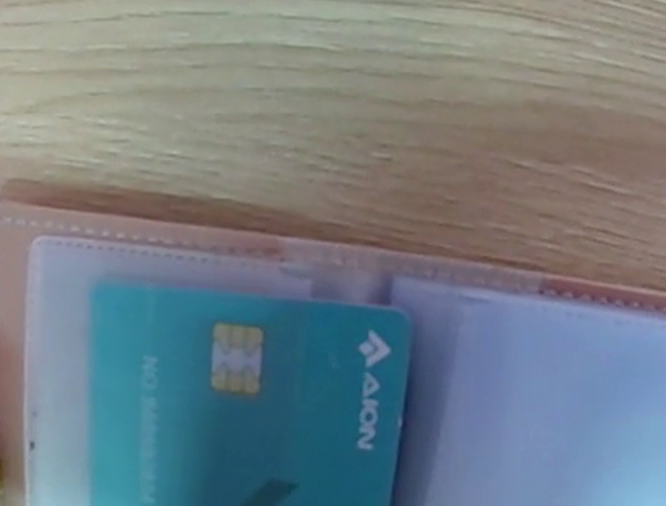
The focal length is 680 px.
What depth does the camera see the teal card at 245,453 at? The teal card at 245,453 sits about 10.8 centimetres away.
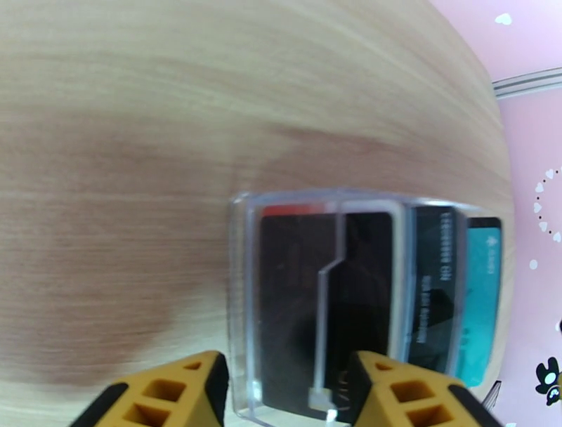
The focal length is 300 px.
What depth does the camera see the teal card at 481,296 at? The teal card at 481,296 sits about 11.6 centimetres away.
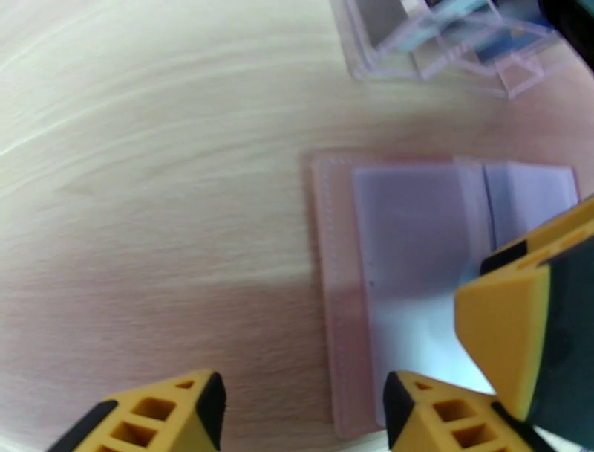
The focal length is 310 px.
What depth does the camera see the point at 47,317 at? The point at 47,317 sits about 10.0 centimetres away.
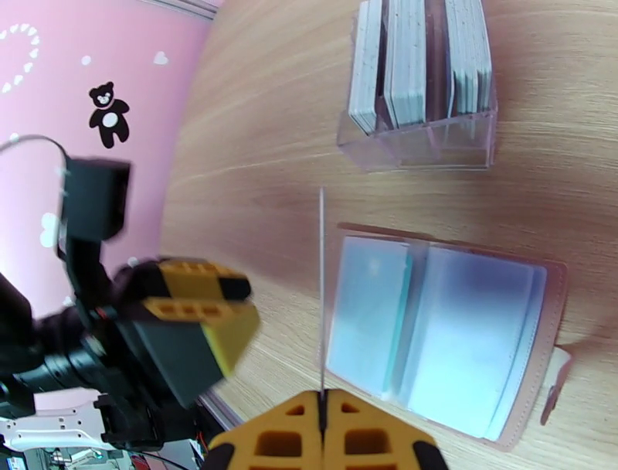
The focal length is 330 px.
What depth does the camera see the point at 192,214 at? The point at 192,214 sits about 44.9 centimetres away.
